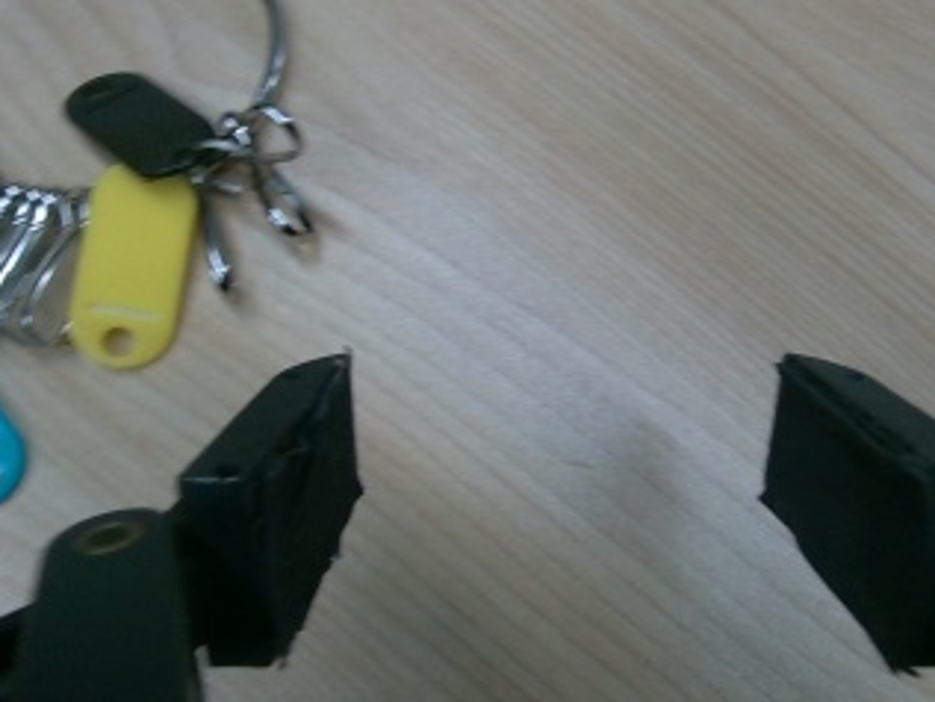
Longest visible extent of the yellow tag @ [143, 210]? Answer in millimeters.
43

